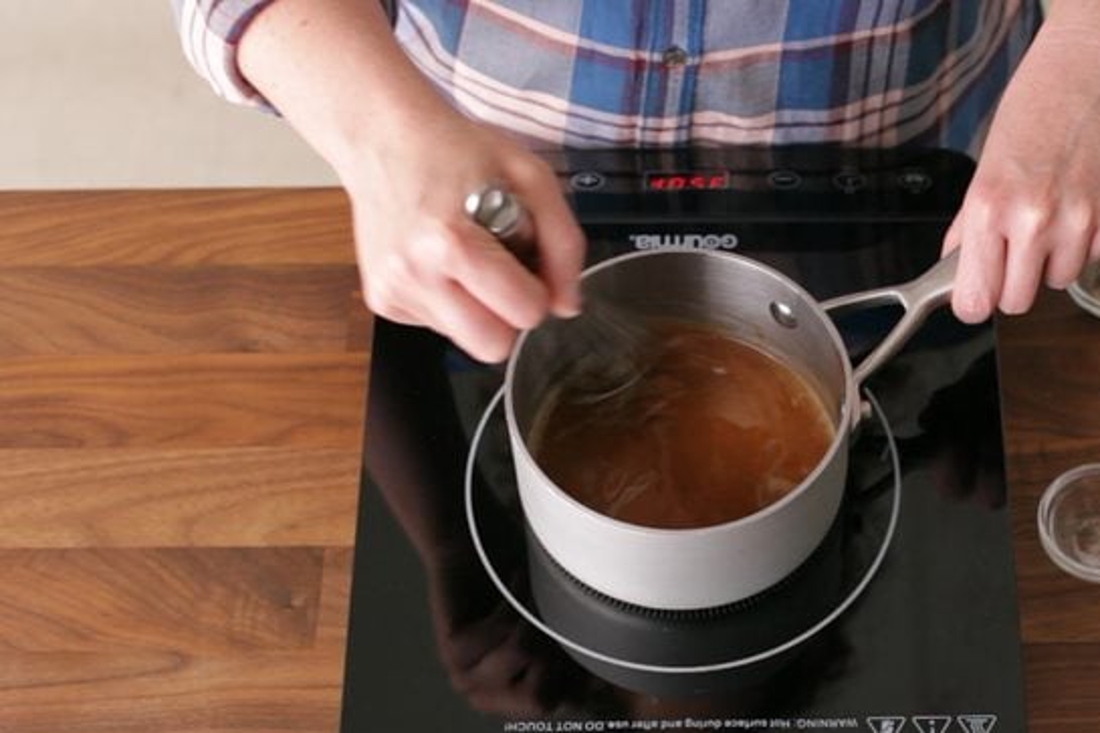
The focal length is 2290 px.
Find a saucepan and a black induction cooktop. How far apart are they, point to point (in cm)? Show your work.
Saucepan: at (739, 318), depth ≈ 104.4 cm
Black induction cooktop: at (751, 663), depth ≈ 100.9 cm
Gap in the image plane ≈ 15.4 cm
Depth gap = 104.4 − 100.9 = 3.5 cm
Straight-line distance = √(gap in the image plane² + depth gap²) = √(15.4² + 3.5²) = 15.8 cm
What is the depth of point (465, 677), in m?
1.006
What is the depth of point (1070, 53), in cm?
101.8
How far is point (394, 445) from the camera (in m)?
1.071
